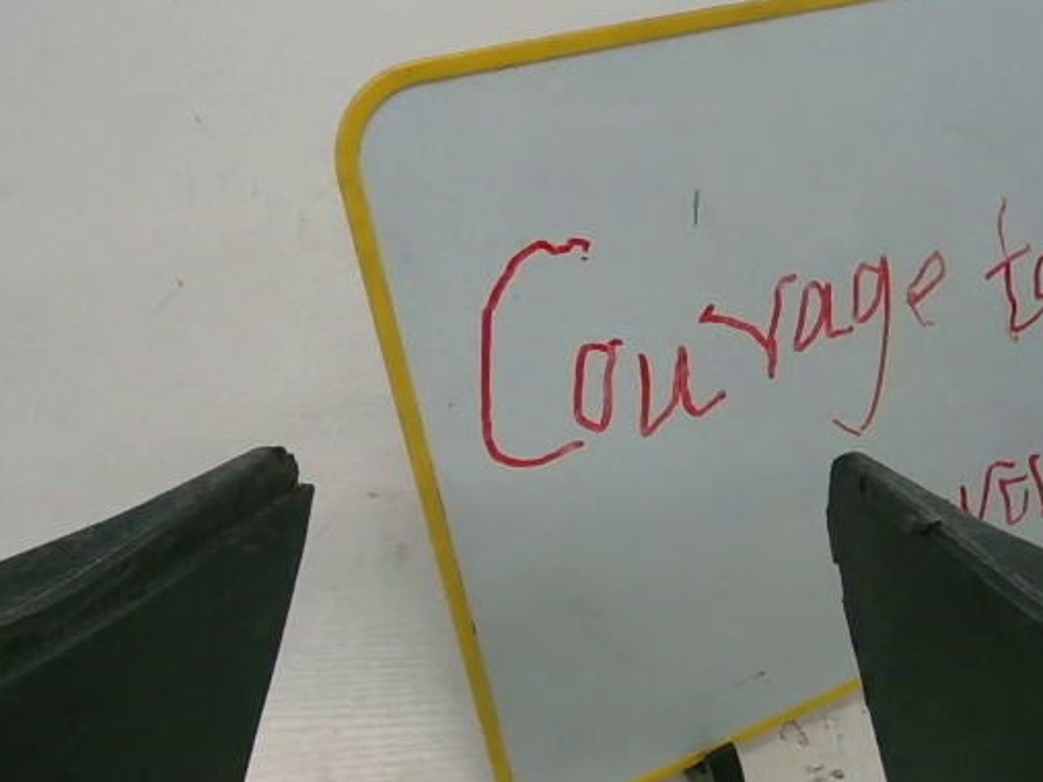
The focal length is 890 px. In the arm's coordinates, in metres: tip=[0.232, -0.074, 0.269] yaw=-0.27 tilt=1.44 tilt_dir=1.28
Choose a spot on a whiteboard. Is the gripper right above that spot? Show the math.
Whiteboard: pixel (768, 233)
Spot straight below the gripper: (497, 693)
Offset right in the picture ~ 0.073 m
Offset up in the picture ~ 0.123 m
Picture right, in the arm's axes = (cos(yaw), sin(yaw)) = (cos(-0.27), sin(-0.27)) = (0.964, -0.267)
Picture up, in the arm's axes = (-sin(yaw), cos(yaw)) = (0.267, 0.964)
Move = offset right * picture right + offset up * picture up = 0.073 * (0.964, -0.267) + 0.123 * (0.267, 0.964) = (0.103, 0.099) m
Goal = tip + move = (0.232, -0.074) + (0.103, 0.099) = (0.335, 0.025) m
Distance to move = sqrt(0.103**2 + 0.099**2) = 0.143 m
Lined up (within 0.02 m)? 0.143 >= 0.02, so no
